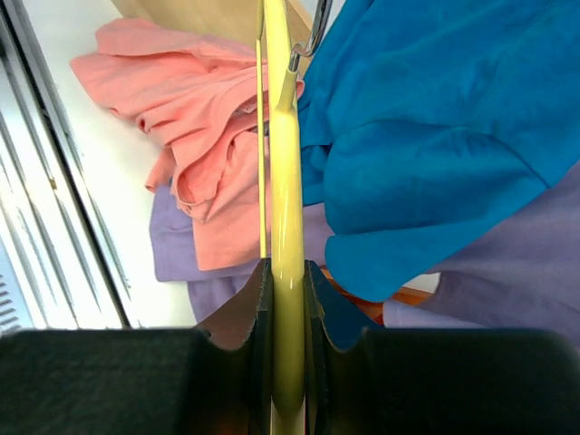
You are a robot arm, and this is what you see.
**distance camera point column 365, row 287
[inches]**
10.8

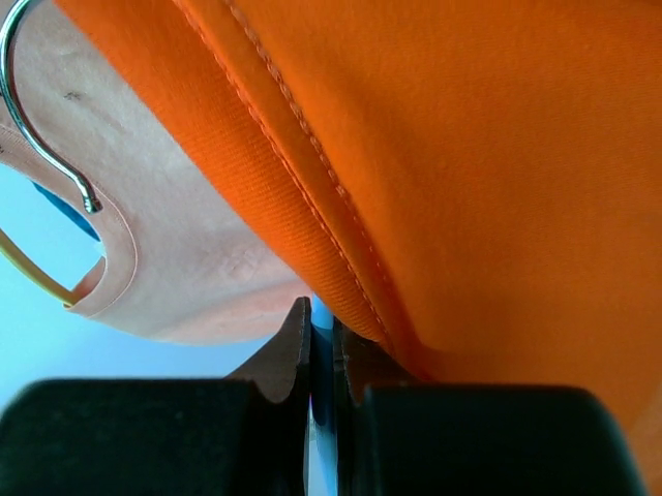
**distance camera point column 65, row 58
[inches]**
6.6

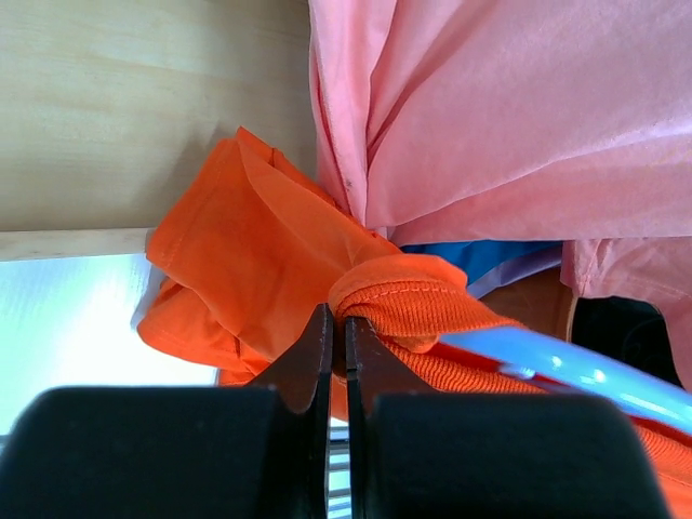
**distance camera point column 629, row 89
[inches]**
7.1

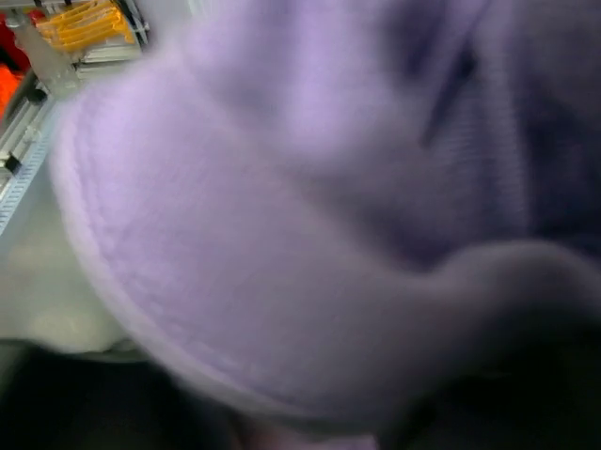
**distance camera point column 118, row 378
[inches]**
2.5

